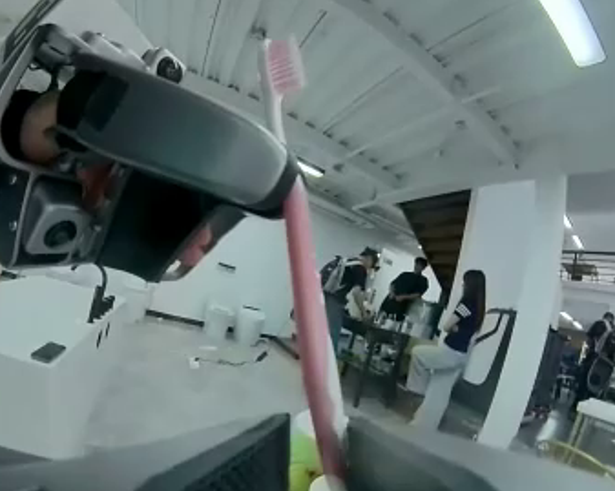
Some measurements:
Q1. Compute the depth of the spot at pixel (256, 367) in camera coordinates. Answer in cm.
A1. About 300.2 centimeters

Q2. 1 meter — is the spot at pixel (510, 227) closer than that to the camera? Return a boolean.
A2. False

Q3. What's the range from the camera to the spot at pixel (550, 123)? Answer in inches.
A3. About 69.2 inches

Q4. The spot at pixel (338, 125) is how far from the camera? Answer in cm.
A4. About 299.3 centimeters

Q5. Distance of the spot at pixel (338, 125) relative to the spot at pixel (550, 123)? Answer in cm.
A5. About 206.4 centimeters

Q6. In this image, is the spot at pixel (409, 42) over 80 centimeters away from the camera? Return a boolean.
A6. True

